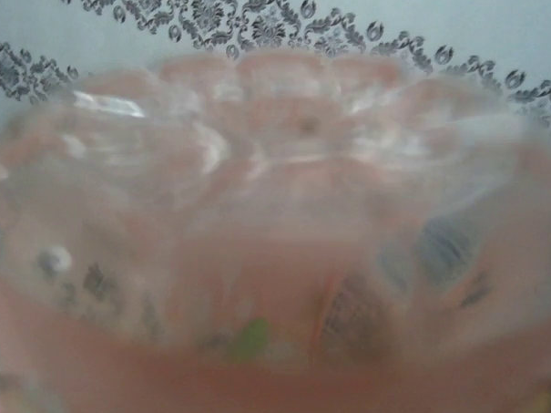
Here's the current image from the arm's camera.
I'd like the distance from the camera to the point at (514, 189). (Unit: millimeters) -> 207 millimeters
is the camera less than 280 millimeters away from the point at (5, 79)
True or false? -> false
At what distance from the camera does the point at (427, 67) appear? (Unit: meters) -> 0.304 meters
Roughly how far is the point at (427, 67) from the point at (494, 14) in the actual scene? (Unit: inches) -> 2.2 inches
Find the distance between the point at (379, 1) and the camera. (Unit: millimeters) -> 286 millimeters
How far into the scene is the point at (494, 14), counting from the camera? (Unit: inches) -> 10.7 inches
